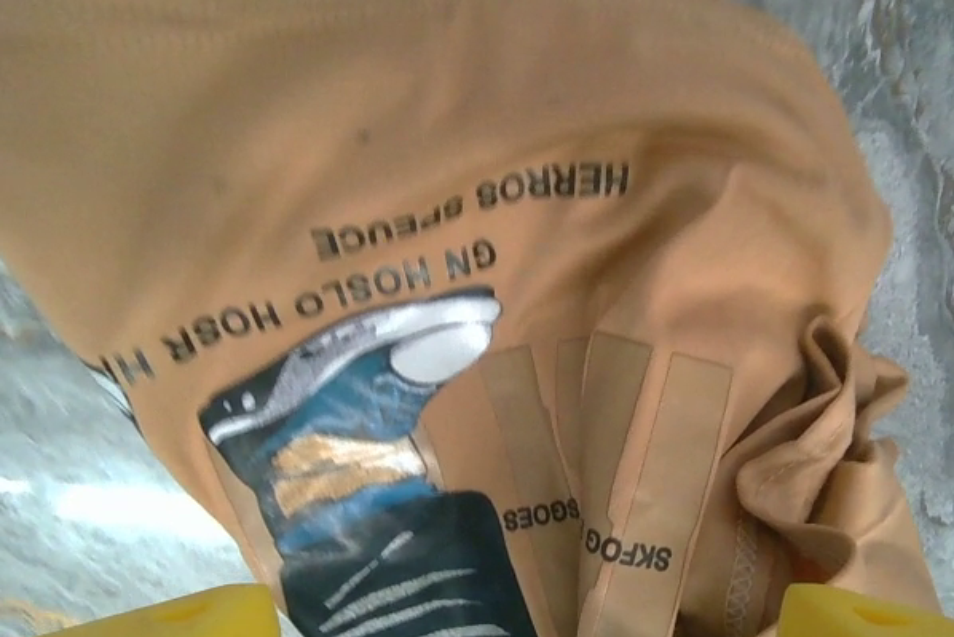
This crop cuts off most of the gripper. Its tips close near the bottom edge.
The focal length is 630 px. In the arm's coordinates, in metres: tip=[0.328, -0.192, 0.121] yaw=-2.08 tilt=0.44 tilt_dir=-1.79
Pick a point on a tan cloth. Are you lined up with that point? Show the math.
Tan cloth: pixel (228, 171)
Going straight down, the gripper lands at: (391, 420)
Error right in the image ≈ -0.032 m
Error up in the image ≈ 0.064 m
Image right, in the arm's axes = (cos(yaw), sin(yaw)) = (cos(-2.08), sin(-2.08)) = (-0.487, -0.873)
Image up, in the arm's axes = (-sin(yaw), cos(yaw)) = (0.873, -0.487)
Move = error right × image right + error up × image up = -0.032 × (-0.487, -0.873) + 0.064 × (0.873, -0.487) = (0.071, -0.003) m
New position = tip + move = (0.328, -0.192) + (0.071, -0.003) = (0.399, -0.195) m
Length of the move = √(0.071² + (-0.003)²) = 0.071 m
Lined up (within 0.02 m)? 0.071 ≥ 0.02, so no
